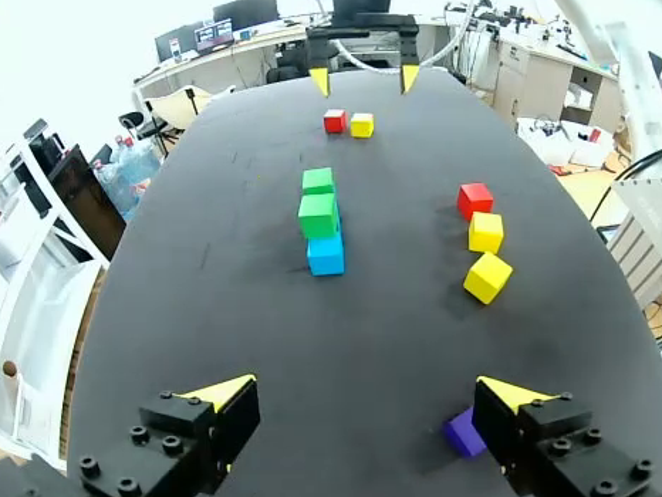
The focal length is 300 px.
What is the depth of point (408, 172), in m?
0.386
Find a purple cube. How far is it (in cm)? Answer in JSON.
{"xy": [459, 429], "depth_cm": 17.3}
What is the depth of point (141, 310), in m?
0.273
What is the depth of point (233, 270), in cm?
30.1
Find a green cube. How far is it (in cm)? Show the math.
Pixel: (317, 215)
Edge pixels: (316, 195), (319, 238)
Size in pixels = sqrt((319 - 316)^2 + (238 - 195)^2) = 43 px
True size: about 4.0 cm
Depth = focal length * true size / size in pixels = 300 * 4.0 / 43 = 27.9 cm
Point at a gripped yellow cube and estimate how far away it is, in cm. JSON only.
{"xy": [361, 122], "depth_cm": 42.9}
